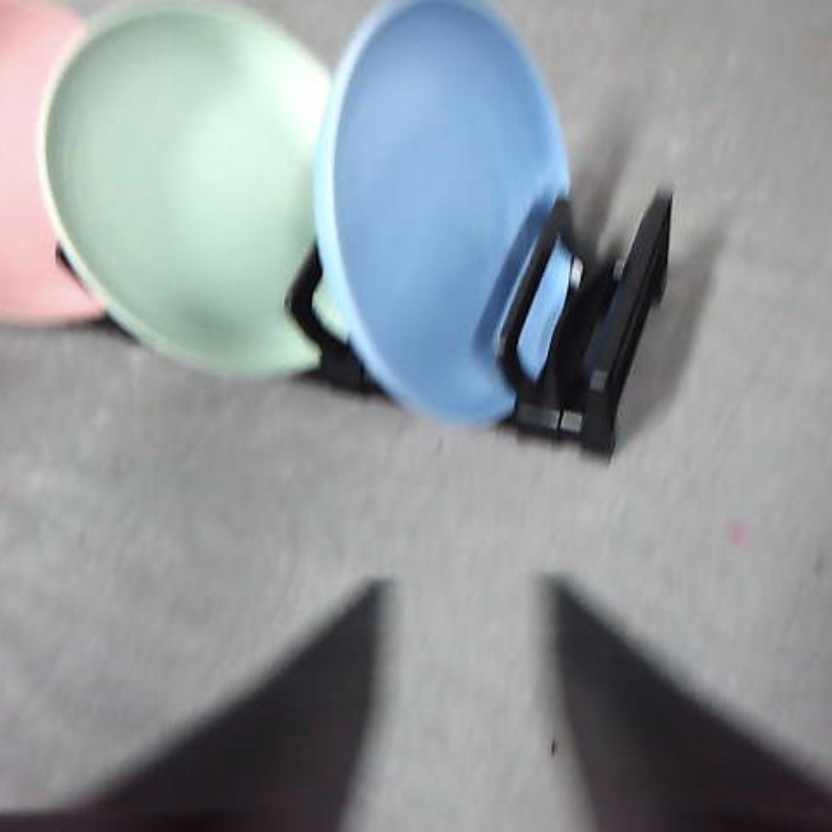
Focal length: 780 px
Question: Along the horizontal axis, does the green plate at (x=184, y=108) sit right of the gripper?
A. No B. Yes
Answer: A

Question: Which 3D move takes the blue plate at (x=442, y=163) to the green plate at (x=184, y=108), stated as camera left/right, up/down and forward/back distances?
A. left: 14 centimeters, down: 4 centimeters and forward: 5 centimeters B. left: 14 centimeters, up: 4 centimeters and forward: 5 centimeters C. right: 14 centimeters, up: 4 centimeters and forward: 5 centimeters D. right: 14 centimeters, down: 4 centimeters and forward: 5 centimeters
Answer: B

